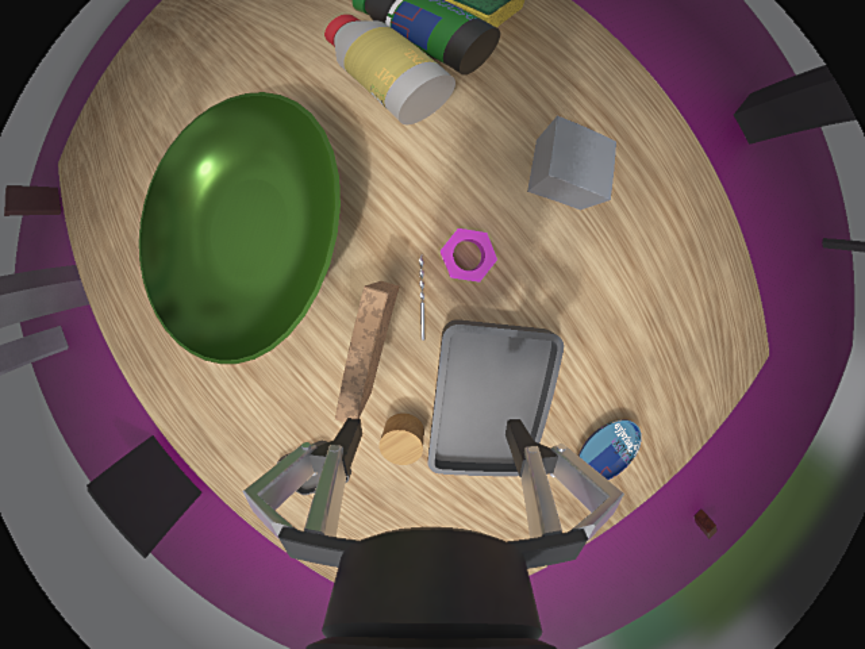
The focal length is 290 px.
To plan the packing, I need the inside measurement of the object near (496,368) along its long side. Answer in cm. 11.3 centimeters
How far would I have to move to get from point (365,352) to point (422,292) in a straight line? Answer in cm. 6.3 centimeters
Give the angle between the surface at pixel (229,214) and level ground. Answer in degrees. 0°
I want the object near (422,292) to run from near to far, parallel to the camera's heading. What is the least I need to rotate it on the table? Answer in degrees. 5°
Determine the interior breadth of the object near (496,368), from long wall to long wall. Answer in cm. 7.7 centimeters
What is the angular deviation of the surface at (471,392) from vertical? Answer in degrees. 90°
